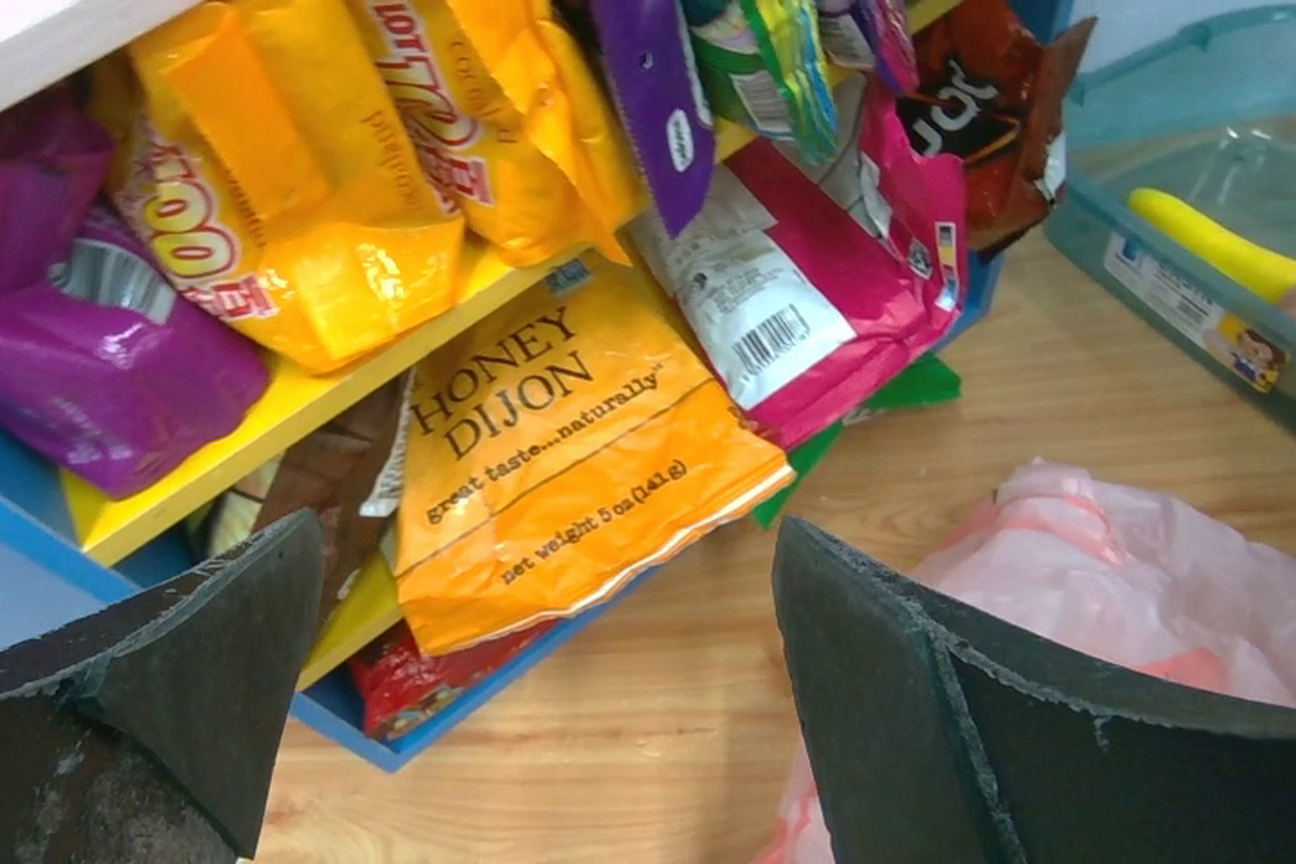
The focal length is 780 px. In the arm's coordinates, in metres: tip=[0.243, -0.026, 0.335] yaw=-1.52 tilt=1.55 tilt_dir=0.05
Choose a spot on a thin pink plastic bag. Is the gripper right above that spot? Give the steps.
Thin pink plastic bag: pixel (1088, 558)
Where the gripper would land: (712, 851)
Gap right in the picture ≈ 0.177 m
Gap up in the picture ≈ 0.080 m
Picture right, in the arm's axes = (cos(yaw), sin(yaw)) = (cos(-1.52), sin(-1.52)) = (0.051, -0.999)
Picture up, in the arm's axes = (-sin(yaw), cos(yaw)) = (0.999, 0.051)
Move = gap right × picture right + gap up × picture up = 0.177 × (0.051, -0.999) + 0.080 × (0.999, 0.051) = (0.089, -0.173) m
Goal = tip + move = (0.243, -0.026) + (0.089, -0.173) = (0.332, -0.199) m
Distance to move = √(0.089² + (-0.173)²) = 0.195 m
Lined up (within 0.02 m)? 0.195 ≥ 0.02, so no
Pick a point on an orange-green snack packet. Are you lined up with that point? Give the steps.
Orange-green snack packet: pixel (585, 454)
Where the gripper would land: (712, 851)
Gap right in the picture ≈ -0.023 m
Gap up in the picture ≈ 0.128 m
Picture right, in the arm's axes = (cos(yaw), sin(yaw)) = (cos(-1.52), sin(-1.52)) = (0.051, -0.999)
Picture up, in the arm's axes = (-sin(yaw), cos(yaw)) = (0.999, 0.051)
Move = gap right × picture right + gap up × picture up = -0.023 × (0.051, -0.999) + 0.128 × (0.999, 0.051) = (0.127, 0.030) m
Goal = tip + move = (0.243, -0.026) + (0.127, 0.030) = (0.370, 0.004) m
Distance to move = √(0.127² + 0.030²) = 0.130 m
Lined up (within 0.02 m)? 0.130 ≥ 0.02, so no
